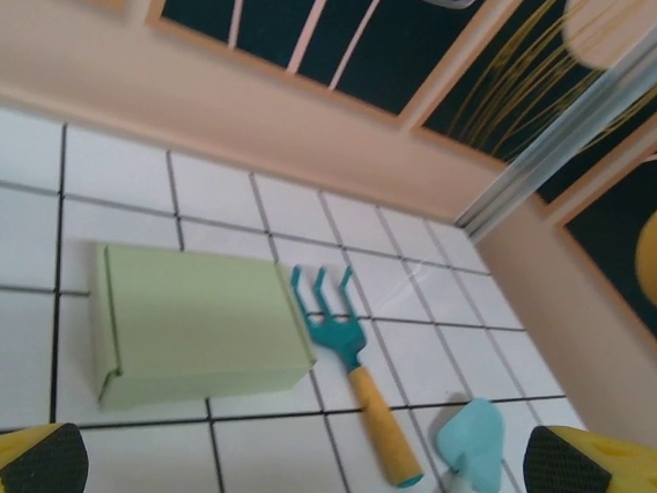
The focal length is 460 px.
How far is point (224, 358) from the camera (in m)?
0.311
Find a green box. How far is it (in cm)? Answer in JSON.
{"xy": [191, 324], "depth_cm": 31.3}
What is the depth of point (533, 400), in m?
0.544
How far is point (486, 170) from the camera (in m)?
0.716
